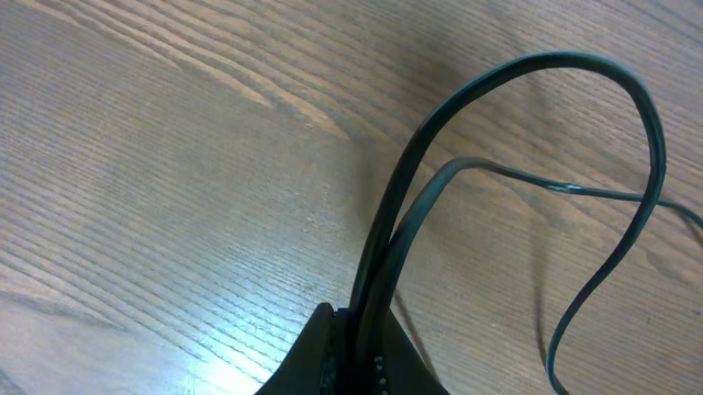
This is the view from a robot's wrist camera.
Find the depth of the spot at 644,289.
a. 507 millimetres
b. 970 millimetres
c. 1857 millimetres
d. 265 millimetres
d. 265 millimetres

What's the range from the camera to the spot at 593,251?
a. 266 millimetres
b. 445 millimetres
a. 266 millimetres

Tell me how far into the scene the spot at 300,169 sits, measured from the camera.
a. 504 millimetres
b. 259 millimetres
c. 133 millimetres
d. 69 millimetres
b. 259 millimetres

What's the distance from my viewpoint to the spot at 229,140?
a. 433 millimetres
b. 727 millimetres
c. 1219 millimetres
d. 258 millimetres
d. 258 millimetres

Find the real distance, not the image one, between the spot at 593,251 and the spot at 644,289.
a. 23 millimetres
b. 12 millimetres
c. 47 millimetres
c. 47 millimetres

